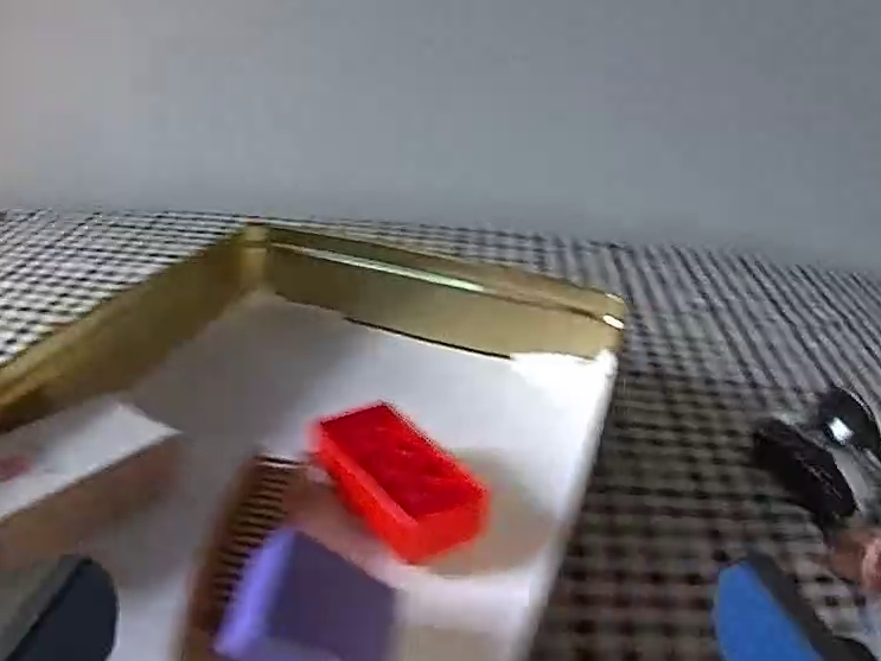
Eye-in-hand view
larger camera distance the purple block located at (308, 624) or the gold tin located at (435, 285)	the gold tin
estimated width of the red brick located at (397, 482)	38mm
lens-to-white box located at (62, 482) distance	204mm
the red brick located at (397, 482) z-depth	231mm
